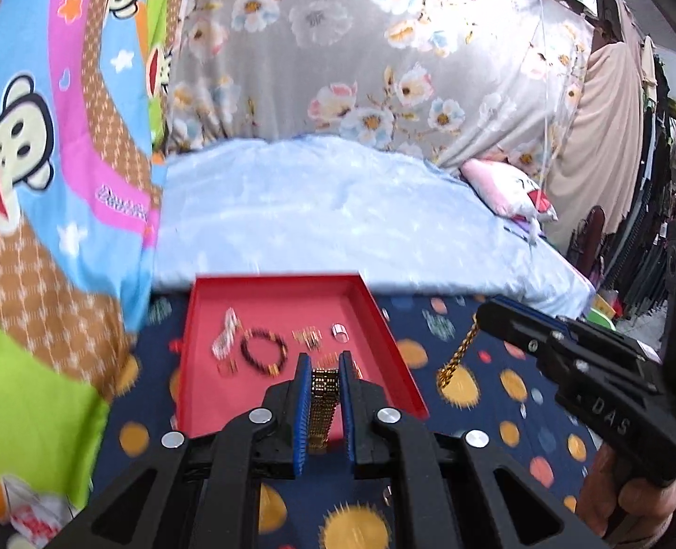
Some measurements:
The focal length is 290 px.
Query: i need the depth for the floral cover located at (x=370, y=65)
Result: 33.6 inches
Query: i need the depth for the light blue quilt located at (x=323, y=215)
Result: 24.1 inches
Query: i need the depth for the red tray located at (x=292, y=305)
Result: 16.4 inches
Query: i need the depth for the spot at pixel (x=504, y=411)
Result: 12.5 inches
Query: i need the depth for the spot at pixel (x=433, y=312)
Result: 18.5 inches
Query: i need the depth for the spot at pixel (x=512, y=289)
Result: 21.6 inches
